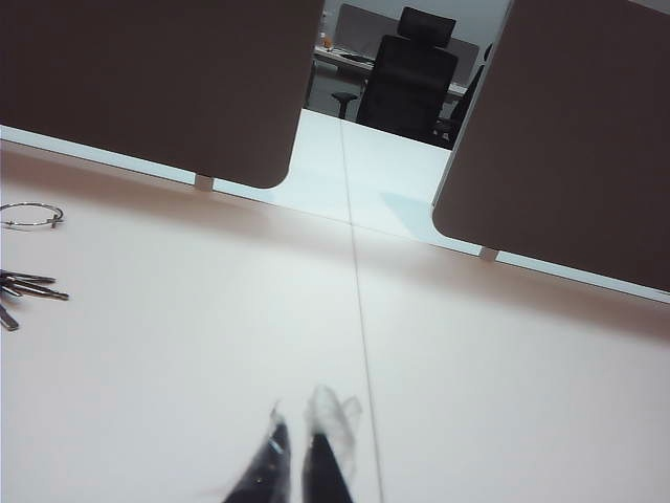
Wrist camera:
Q: What's the length of the vector from point (x=419, y=463) to point (x=464, y=233)?
1) 60 cm
2) 25 cm
3) 39 cm
A: 3
Q: distance from camera to point (x=166, y=480)?
1) 26 cm
2) 107 cm
3) 13 cm
4) 52 cm
A: 1
Q: Let me check the distance from point (x=163, y=364) to point (x=15, y=370).
1) 23 cm
2) 14 cm
3) 5 cm
4) 9 cm
A: 4
Q: Let me know the depth of point (x=163, y=364).
1) 33 cm
2) 20 cm
A: 1
Q: Tell me the distance from the camera to point (x=200, y=278).
1) 74 cm
2) 44 cm
A: 2
Q: Which is farther from the spot the photo was taken from, point (x=15, y=370) or point (x=464, y=233)?
1) point (x=15, y=370)
2) point (x=464, y=233)
A: 2
Q: Taking 100 cm as the threshold, is point (x=139, y=148) beyond it from the camera?
1) Yes
2) No
A: 2
